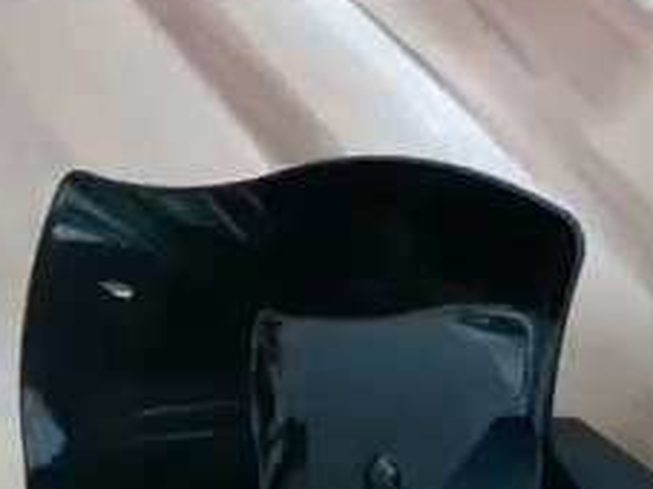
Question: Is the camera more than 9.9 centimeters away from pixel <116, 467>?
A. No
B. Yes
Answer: B.

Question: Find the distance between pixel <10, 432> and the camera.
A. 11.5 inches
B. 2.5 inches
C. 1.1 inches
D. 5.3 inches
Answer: A.

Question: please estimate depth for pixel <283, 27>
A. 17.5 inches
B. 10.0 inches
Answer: B.

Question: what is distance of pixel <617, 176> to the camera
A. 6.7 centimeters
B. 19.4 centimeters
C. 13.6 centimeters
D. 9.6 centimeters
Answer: B.

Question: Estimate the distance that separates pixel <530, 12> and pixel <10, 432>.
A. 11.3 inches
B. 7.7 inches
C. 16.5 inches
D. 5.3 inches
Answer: B.

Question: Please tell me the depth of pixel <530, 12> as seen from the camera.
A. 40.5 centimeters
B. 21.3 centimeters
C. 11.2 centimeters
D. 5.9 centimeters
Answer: B.

